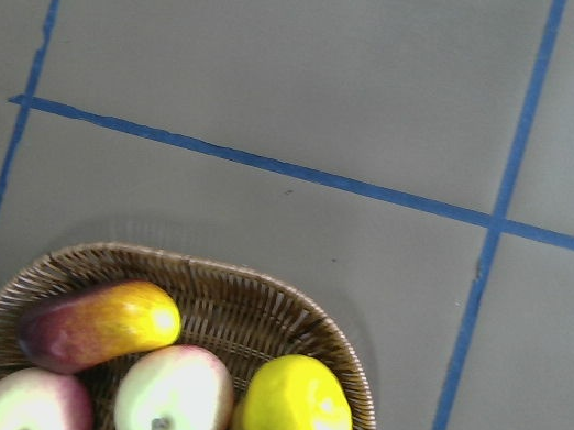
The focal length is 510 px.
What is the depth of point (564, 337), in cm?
37.6
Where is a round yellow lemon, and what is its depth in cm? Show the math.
Pixel: (294, 414)
Edges: (238, 405), (348, 405)
Span in pixels = 348 − 238 = 110 px
True span ≈ 7.5 cm
Distance = focal length × true span ÷ span in pixels = 510 × 7.5 ÷ 110 = 34.8 cm
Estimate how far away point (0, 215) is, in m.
0.437
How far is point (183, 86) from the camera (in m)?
0.421
